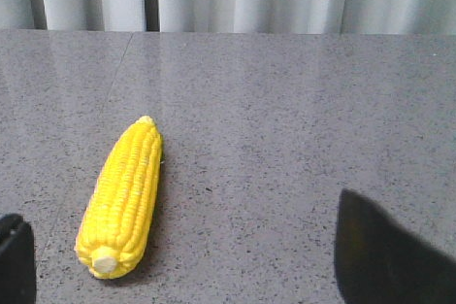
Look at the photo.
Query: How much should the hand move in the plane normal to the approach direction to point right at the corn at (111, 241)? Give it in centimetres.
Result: left by 4.8 cm; down by 11.7 cm
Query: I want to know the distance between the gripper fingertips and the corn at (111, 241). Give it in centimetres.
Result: 20.9 cm
